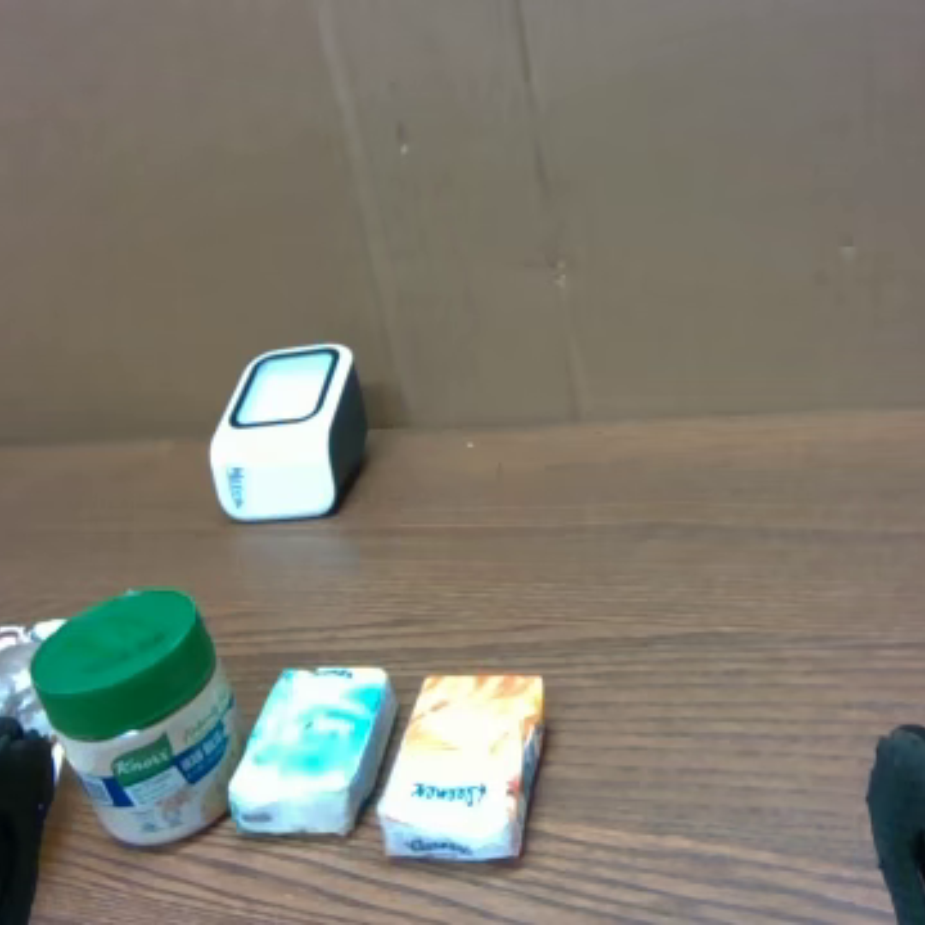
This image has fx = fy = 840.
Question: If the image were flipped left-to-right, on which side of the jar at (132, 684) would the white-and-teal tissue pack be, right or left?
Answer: left

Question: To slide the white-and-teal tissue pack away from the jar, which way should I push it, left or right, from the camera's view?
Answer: right

